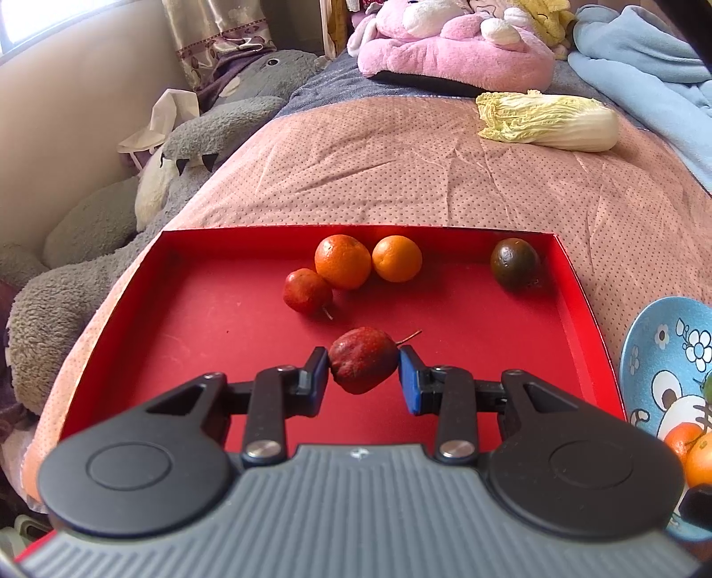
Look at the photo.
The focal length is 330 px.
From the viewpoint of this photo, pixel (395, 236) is 23 centimetres away.
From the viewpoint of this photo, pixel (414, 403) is 10 centimetres away.
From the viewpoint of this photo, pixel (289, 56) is 106 centimetres away.
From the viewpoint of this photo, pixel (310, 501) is 5 centimetres away.
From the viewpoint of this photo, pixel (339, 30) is 101 centimetres away.
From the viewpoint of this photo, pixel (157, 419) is 6 centimetres away.
